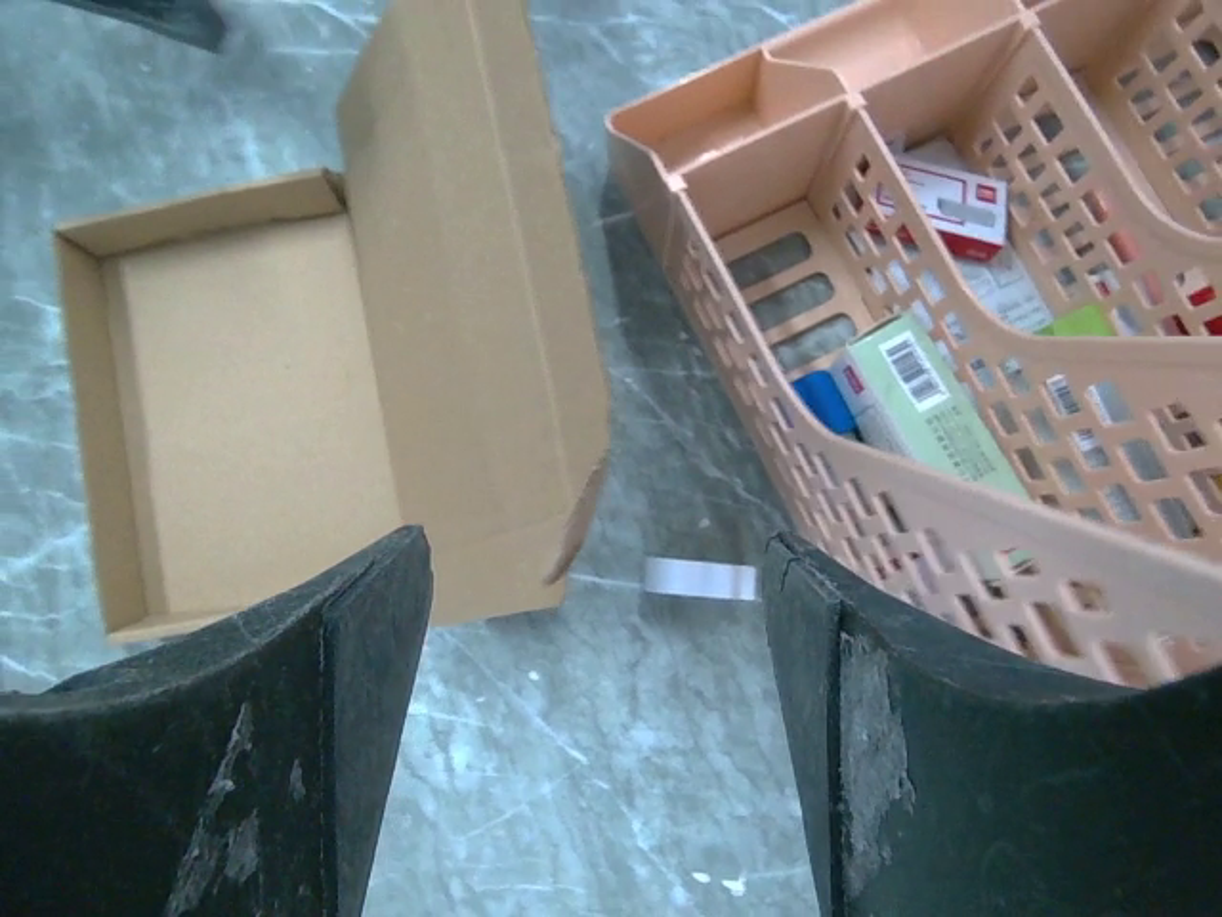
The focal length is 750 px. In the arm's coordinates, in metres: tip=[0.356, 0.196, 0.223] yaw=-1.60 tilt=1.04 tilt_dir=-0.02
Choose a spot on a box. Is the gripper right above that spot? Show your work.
Box: at (319, 362)
Going straight down, the gripper lands at: (630, 557)
Gap right in the picture: about -0.156 m
Gap up in the picture: about 0.097 m
Picture right, in the arm's axes = (cos(yaw), sin(yaw)) = (cos(-1.60), sin(-1.60)) = (-0.029, -1.000)
Picture up, in the arm's axes = (-sin(yaw), cos(yaw)) = (1.000, -0.029)
Move = gap right * picture right + gap up * picture up = -0.156 * (-0.029, -1.000) + 0.097 * (1.000, -0.029) = (0.102, 0.153) m
Target = tip + move = (0.356, 0.196) + (0.102, 0.153) = (0.458, 0.349) m
Distance to move = sqrt(0.102^2 + 0.153^2) = 0.184 m
Lined up (within 0.02 m)? 0.184 >= 0.02, so no
